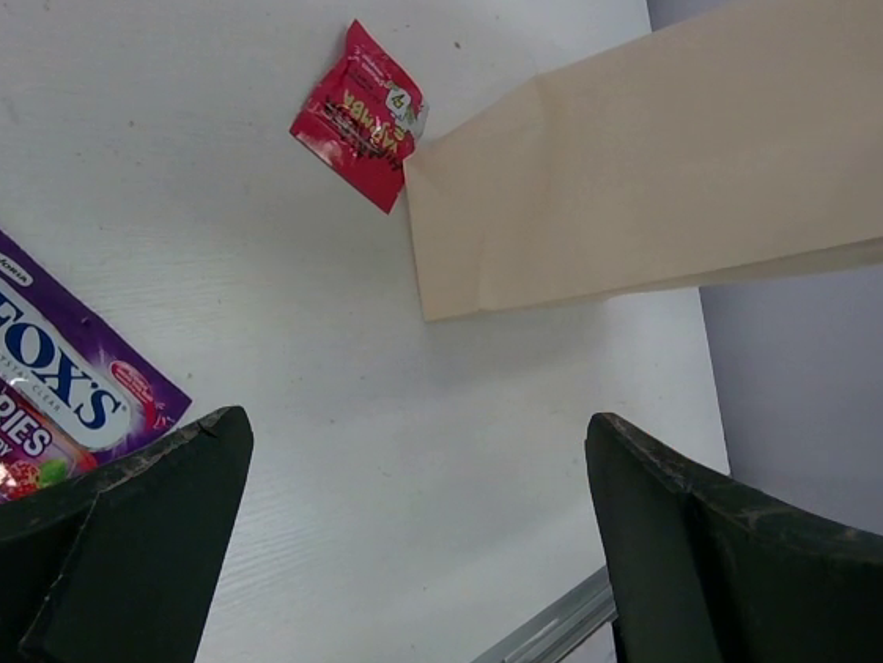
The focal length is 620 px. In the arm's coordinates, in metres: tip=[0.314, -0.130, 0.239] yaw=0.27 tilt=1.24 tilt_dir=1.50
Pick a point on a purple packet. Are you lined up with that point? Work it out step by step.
Purple packet: at (51, 397)
Going straight down, the gripper lands at: (118, 457)
Gap right in the picture ≈ -0.038 m
Gap up in the picture ≈ 0.023 m
Picture right, in the arm's axes = (cos(yaw), sin(yaw)) = (cos(0.27), sin(0.27)) = (0.964, 0.267)
Picture up, in the arm's axes = (-sin(yaw), cos(yaw)) = (-0.267, 0.964)
Move = gap right · picture right + gap up · picture up = -0.038 · (0.964, 0.267) + 0.023 · (-0.267, 0.964) = (-0.043, 0.012) m
New position = tip + move = (0.314, -0.130) + (-0.043, 0.012) = (0.271, -0.118) m
Distance to move = √((-0.043)² + 0.012²) = 0.045 m
Lined up (within 0.02 m)? 0.045 ≥ 0.02, so no
